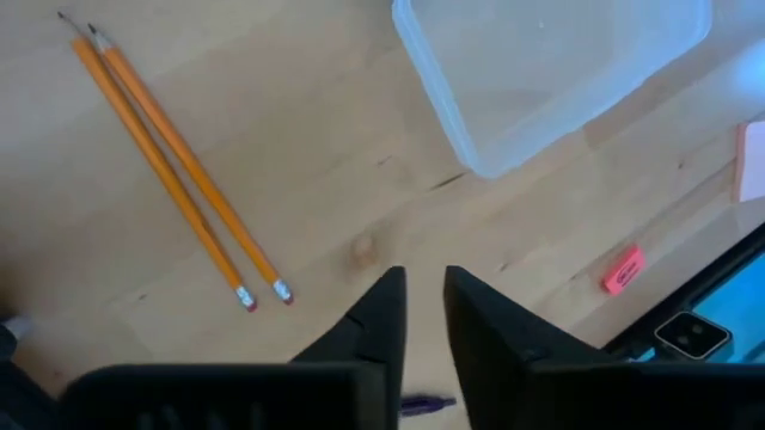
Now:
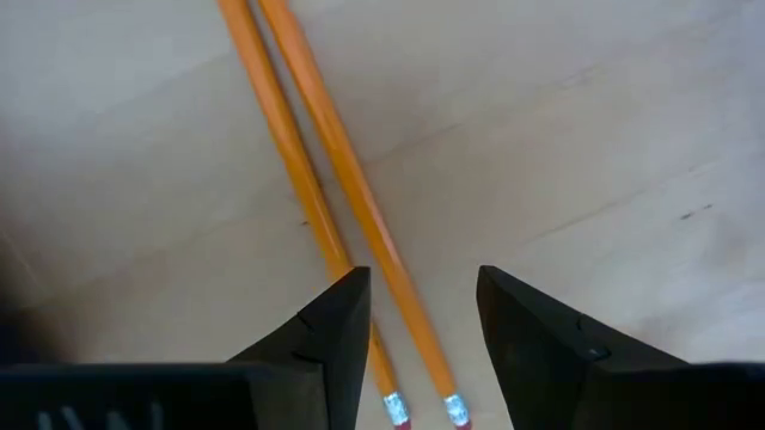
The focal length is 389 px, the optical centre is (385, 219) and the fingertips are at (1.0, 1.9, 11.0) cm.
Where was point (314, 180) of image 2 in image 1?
[170, 171]
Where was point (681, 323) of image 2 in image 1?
[396, 221]
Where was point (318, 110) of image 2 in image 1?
[166, 134]
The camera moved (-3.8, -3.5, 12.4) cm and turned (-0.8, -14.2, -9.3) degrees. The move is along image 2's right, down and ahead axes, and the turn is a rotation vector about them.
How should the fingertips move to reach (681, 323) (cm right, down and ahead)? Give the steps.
Match in image 1: (396, 221)
Lens distortion: small
Corrected for the turn = (396, 221) rotated by (0.8, 14.2, 9.3) degrees = (495, 225)
Shift in x = 495 - 681 = -186 px
Pixels from centre = 495 - 385 = 110 px
Depth = (focal length * move right - pixels from centre * move ahead) / shift = (389 * (-3.8) - 110 * 12.4) / (-186) = (-1478.2 - 1364) / (-186) = -2842.2 / (-186) = 15.3 cm
Right of the camera: about 11.8 cm
Down from the camera: about 4.2 cm
Offset = (right, down, depth) - fingertips = (11.8, 4.2, 15.3) - (1.0, 1.9, 11.0) = (10.8, 2.3, 4.3) cm
Would the fingertips close on that exact spot? no
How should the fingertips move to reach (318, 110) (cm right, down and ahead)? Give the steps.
Match in image 1: (166, 134)
Lens distortion: small, but the parallax is too slight for a reliable depth
Estimated depth: about 12.0 cm
Right of the camera = (x - centre x) * depth / focal length = (318 - 385) * 12.0 / 389 = -2.1 cm
Down from the camera = (y - centre y) * depth / focal length = (110 - 219) * 12.0 / 389 = -3.4 cm
Offset = (right, down, depth) - fingertips = (-2.1, -3.4, 12.0) - (1.0, 1.9, 11.0) = (-3.1, -5.3, 1.0) cm
Would the fingertips close on that exact spot? no
